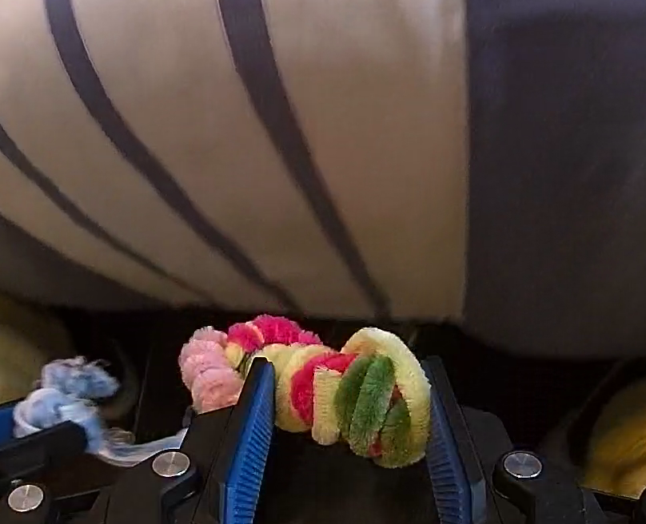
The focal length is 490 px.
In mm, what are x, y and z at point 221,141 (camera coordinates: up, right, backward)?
(32, -28, -128)

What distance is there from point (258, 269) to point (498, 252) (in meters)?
0.107

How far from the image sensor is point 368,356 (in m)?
0.107

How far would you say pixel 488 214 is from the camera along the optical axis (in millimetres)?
138

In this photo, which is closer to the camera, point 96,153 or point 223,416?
point 223,416

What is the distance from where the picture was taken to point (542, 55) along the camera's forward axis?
0.281 feet

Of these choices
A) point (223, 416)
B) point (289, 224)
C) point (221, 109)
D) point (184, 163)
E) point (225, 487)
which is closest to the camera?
point (225, 487)

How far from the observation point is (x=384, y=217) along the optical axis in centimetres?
15.4

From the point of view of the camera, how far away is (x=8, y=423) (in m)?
0.162

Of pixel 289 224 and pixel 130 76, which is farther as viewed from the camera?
pixel 289 224

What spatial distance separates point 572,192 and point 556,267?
0.049 meters

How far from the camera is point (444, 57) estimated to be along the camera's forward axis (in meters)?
0.092

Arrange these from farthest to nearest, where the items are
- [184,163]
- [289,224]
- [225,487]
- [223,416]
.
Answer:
[289,224]
[184,163]
[223,416]
[225,487]

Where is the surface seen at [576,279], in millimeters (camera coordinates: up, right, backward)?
(-7, 91, -161)

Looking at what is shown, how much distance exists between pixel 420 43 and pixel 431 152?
0.104ft

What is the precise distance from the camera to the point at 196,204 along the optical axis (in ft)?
0.539

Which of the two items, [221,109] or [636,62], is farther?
[221,109]

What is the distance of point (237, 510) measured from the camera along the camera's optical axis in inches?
2.84

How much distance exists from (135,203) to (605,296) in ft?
0.589

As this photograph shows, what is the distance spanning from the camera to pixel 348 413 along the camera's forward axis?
10.6cm

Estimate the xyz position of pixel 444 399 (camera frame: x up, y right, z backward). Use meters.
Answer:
(-0.028, 0.024, -0.095)

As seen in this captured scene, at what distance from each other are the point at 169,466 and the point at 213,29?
0.290ft

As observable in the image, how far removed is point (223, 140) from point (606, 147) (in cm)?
9.6
